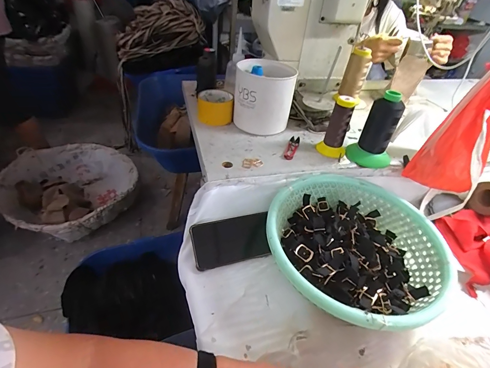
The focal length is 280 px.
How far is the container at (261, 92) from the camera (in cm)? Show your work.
Opposite edges: (265, 58), (265, 135)
True size ≈ 17.4 cm
Size in pixels = 135 - 58 = 77 px
Distance from the camera = focal length × true size / size in pixels = 280 × 17.4 / 77 = 63.3 cm
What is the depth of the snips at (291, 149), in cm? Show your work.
Opposite edges: (297, 136), (287, 160)
True size ≈ 5.4 cm
Size in pixels = √((297 - 287)² + (160 - 136)²) = 26 px
Distance from the camera = focal length × true size / size in pixels = 280 × 5.4 / 26 = 58.2 cm
